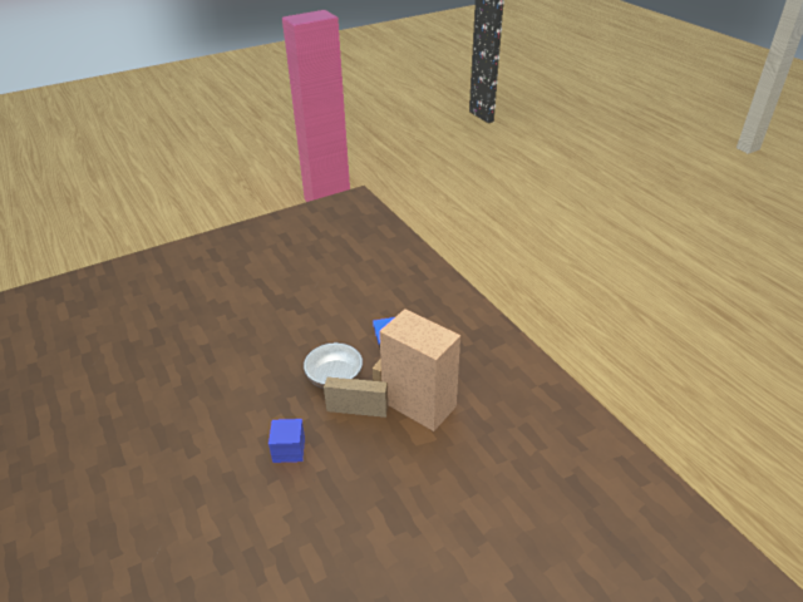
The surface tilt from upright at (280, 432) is 90 degrees.
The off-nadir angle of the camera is 50 degrees.
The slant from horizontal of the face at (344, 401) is 90 degrees.
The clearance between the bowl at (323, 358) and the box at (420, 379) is 5.1 centimeters.
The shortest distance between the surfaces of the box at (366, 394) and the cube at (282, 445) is 5.5 centimeters.
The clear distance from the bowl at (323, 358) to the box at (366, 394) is 0.8 centimeters.
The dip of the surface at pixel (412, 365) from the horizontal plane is 90 degrees.
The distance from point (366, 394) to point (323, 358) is 14.0 centimeters.
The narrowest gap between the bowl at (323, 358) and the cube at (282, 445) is 8.1 centimeters.
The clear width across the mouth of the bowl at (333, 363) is 8.3 centimeters.
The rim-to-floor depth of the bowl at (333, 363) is 2.3 centimeters.
